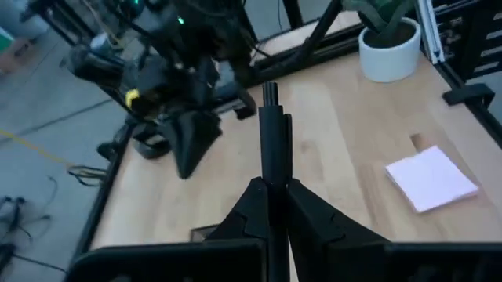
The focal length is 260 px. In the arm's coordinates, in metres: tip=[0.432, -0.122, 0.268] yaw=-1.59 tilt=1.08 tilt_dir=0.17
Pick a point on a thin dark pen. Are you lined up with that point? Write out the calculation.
Thin dark pen: pixel (271, 133)
Spot straight below the gripper: (276, 187)
Offset right in the picture ≈ 0.005 m
Offset up in the picture ≈ 0.012 m
Picture right, in the arm's axes = (cos(yaw), sin(yaw)) = (cos(-1.59), sin(-1.59)) = (-0.019, -1.000)
Picture up, in the arm's axes = (-sin(yaw), cos(yaw)) = (1.000, -0.019)
Move = offset right × picture right + offset up × picture up = 0.005 × (-0.019, -1.000) + 0.012 × (1.000, -0.019) = (0.012, -0.005) m
New position = tip + move = (0.432, -0.122) + (0.012, -0.005) = (0.444, -0.127) m
Distance to move = √(0.012² + (-0.005)²) = 0.013 m
Lined up (within 0.02 m)? 0.013 < 0.02, so yes
